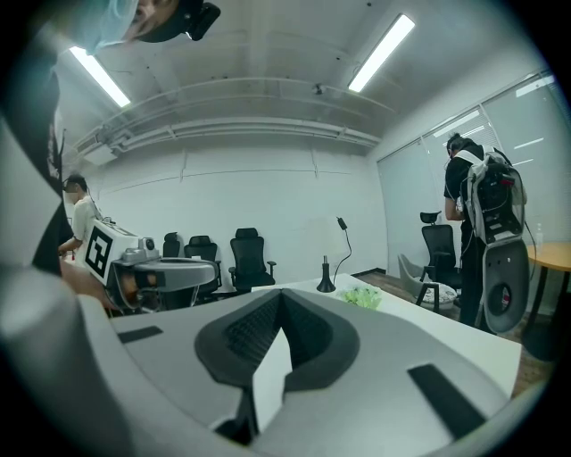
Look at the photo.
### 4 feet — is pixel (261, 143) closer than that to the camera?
no

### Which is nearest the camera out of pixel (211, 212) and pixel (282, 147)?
pixel (211, 212)

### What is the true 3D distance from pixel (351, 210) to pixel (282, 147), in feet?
6.1 feet

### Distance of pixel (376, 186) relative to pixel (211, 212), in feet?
11.0 feet

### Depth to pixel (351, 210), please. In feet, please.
8.4 feet

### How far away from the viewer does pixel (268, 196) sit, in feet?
7.6 feet

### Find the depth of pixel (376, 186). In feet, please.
8.5 feet

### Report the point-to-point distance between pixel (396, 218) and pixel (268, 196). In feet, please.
8.2 feet

